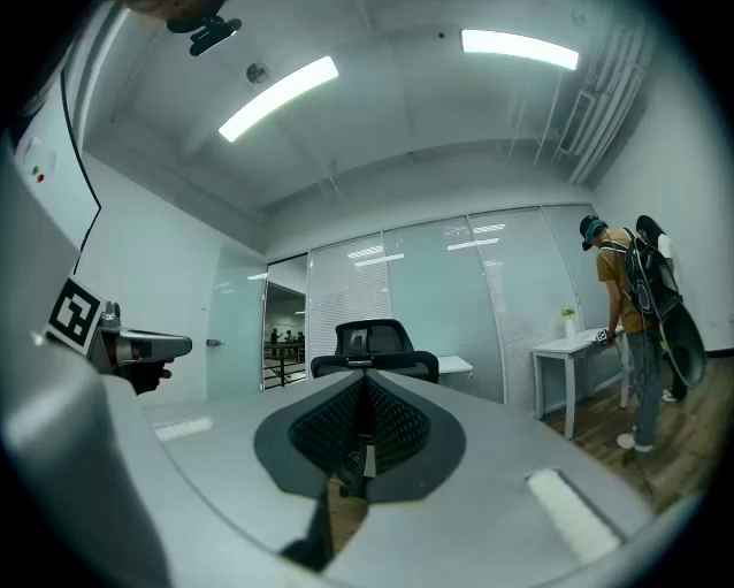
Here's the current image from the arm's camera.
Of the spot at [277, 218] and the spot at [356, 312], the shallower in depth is the spot at [356, 312].
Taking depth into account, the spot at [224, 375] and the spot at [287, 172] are 9.6 ft apart.
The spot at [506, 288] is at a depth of 5.0 ft.
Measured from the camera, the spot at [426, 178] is 6.8 ft away.
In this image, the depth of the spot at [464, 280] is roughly 5.5 ft.
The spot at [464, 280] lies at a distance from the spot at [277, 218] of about 10.5 ft.
